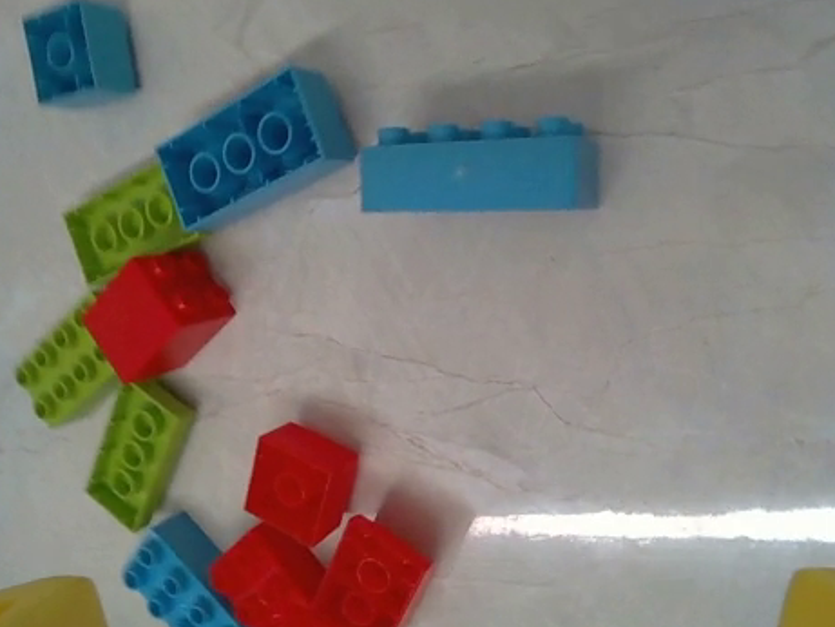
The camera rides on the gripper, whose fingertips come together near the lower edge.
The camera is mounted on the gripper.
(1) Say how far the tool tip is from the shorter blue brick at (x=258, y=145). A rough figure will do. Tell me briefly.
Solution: It's 18cm.
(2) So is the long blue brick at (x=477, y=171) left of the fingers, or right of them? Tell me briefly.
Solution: Right for the long blue brick at (x=477, y=171).
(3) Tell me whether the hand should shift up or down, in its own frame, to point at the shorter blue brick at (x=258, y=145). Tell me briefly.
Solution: It's up.
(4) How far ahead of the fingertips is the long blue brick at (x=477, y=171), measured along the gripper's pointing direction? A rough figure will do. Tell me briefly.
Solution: I'd say 13cm.
